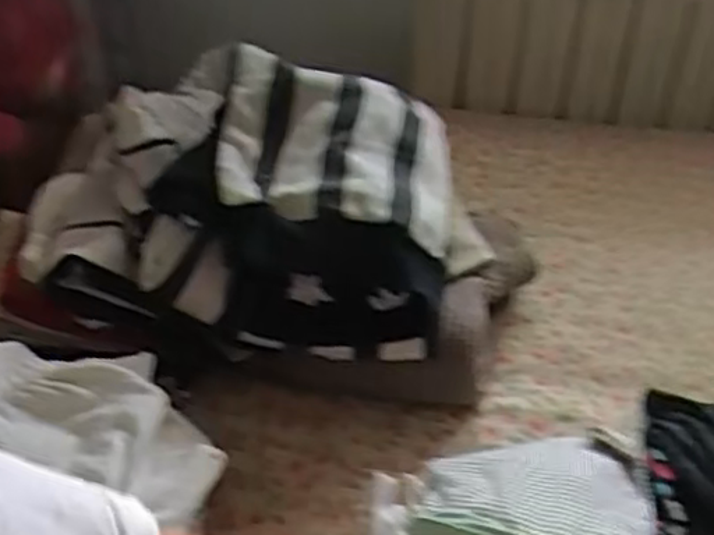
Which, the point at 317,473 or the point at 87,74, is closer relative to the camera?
the point at 317,473

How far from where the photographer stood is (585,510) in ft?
1.97

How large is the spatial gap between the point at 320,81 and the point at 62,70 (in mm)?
467

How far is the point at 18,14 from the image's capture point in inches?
41.11

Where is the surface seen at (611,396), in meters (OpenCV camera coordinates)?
(0.253, 0.128, 0.845)

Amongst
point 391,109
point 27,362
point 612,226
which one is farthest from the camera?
point 612,226

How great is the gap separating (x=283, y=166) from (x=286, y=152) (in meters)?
0.02

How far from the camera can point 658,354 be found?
0.90m

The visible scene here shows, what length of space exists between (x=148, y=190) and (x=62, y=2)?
0.42 m

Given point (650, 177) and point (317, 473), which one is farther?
point (650, 177)

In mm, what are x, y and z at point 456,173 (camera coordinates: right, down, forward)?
(129, -122, 1107)

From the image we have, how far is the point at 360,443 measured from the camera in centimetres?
75.4

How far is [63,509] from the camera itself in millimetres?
286

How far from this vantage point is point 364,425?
77.1 centimetres

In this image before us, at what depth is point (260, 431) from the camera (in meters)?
0.76

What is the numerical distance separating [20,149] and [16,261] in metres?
0.28

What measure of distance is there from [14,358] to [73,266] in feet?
0.38

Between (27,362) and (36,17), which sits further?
(36,17)

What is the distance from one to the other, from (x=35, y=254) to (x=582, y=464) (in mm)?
472

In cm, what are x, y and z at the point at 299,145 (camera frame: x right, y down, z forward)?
(-4.9, -10.4, 73.8)

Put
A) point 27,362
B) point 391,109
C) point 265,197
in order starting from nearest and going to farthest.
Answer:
1. point 27,362
2. point 265,197
3. point 391,109

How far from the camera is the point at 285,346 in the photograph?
0.75 meters

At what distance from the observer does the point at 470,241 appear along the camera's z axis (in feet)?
2.92
